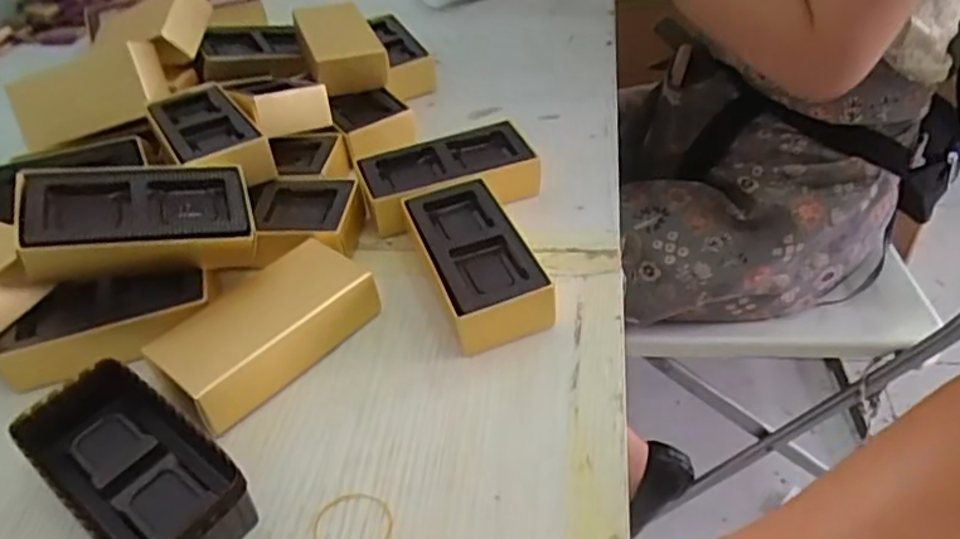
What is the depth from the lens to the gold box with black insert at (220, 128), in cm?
49.4
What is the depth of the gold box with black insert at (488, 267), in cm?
41.5
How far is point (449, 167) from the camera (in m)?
0.46
